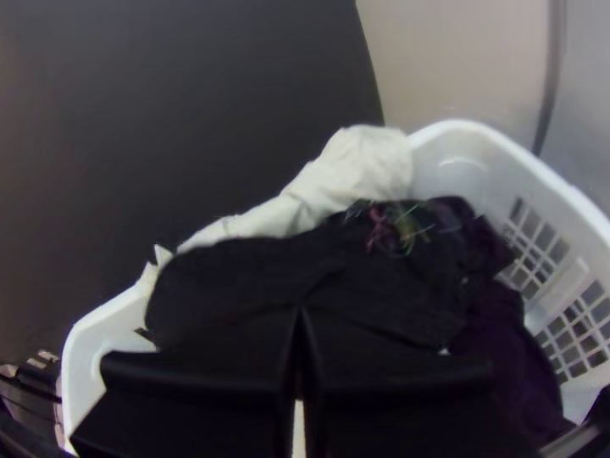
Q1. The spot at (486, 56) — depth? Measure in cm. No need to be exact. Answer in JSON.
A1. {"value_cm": 38}

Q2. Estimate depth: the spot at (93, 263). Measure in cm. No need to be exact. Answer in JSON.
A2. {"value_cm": 72}

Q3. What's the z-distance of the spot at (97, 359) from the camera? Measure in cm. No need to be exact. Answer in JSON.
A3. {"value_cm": 27}

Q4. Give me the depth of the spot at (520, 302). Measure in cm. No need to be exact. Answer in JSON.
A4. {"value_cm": 26}

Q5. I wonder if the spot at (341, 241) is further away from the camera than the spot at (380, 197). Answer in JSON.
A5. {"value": false}

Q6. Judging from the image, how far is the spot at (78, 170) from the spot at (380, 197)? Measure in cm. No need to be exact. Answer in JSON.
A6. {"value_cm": 71}

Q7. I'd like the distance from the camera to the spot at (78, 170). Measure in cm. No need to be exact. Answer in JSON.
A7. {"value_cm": 56}

